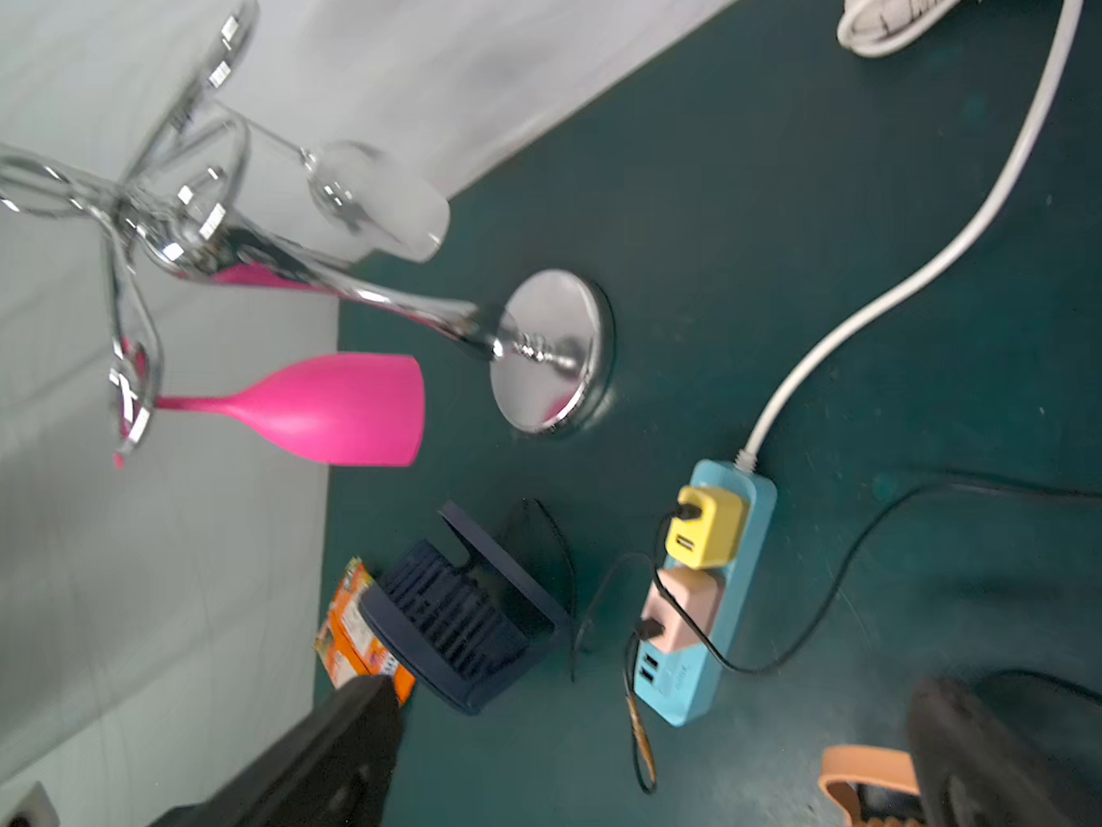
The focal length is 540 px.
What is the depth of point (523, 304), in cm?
52.0
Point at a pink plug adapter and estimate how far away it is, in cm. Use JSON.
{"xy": [696, 586], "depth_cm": 33.1}
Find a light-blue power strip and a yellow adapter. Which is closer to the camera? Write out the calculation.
Light-blue power strip: pixel (675, 680), depth ≈ 35.4 cm
Yellow adapter: pixel (701, 539), depth ≈ 31.8 cm
Compare the depths: 31.8 < 35.4
Closer: yellow adapter
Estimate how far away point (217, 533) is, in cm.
66.8
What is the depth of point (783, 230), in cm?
39.2
